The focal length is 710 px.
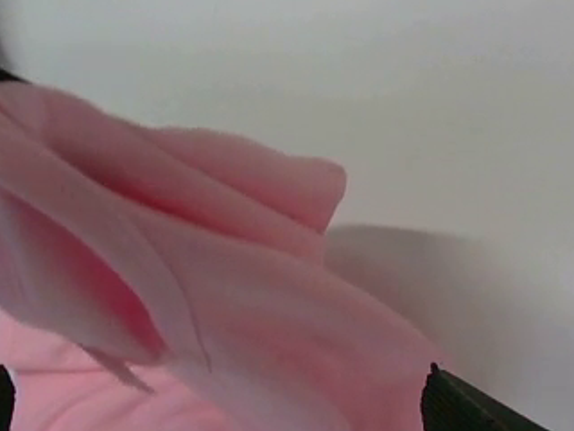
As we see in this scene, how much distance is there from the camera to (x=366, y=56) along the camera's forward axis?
0.52 m

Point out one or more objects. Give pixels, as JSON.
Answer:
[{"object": "shirt", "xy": [226, 408]}]

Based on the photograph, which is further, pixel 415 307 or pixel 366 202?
pixel 366 202

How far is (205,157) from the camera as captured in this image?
240mm

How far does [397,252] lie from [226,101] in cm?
18.9

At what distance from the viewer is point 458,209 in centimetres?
44.3

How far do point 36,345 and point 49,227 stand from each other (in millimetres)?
367

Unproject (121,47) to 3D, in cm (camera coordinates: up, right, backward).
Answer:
(14.4, -14.5, -62.0)

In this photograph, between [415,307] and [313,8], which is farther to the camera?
[313,8]

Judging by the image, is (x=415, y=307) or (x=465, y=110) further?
(x=465, y=110)

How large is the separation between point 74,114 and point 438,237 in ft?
0.94

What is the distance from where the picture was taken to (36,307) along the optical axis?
199 millimetres

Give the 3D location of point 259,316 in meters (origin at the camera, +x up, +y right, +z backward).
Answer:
(-0.036, -0.010, -0.246)

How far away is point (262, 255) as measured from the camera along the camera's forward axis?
0.24 meters

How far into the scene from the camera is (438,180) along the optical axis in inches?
17.92

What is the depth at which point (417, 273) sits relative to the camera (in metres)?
0.43

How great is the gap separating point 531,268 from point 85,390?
312 millimetres

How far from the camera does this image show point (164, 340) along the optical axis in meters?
0.22
